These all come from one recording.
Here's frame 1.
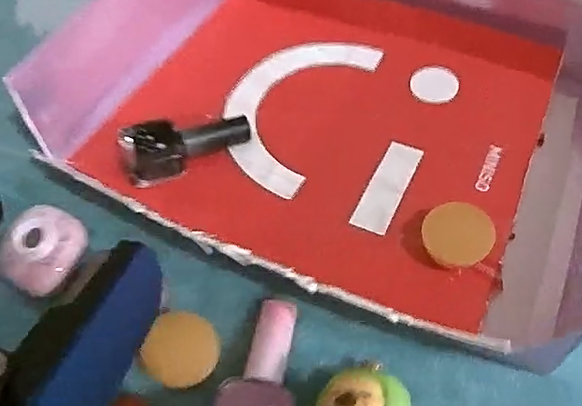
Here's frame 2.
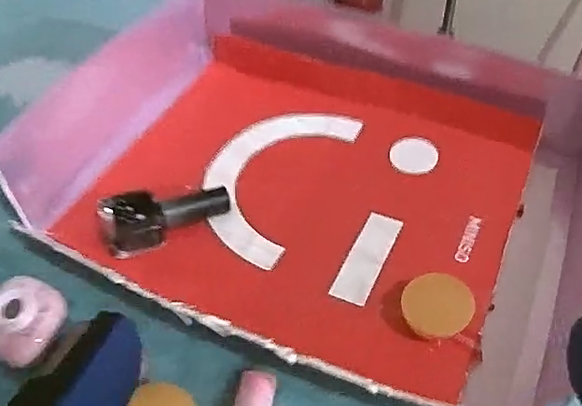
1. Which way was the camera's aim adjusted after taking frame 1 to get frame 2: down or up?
up
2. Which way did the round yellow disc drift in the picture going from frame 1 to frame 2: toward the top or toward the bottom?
toward the bottom
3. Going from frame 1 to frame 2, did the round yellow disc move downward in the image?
yes
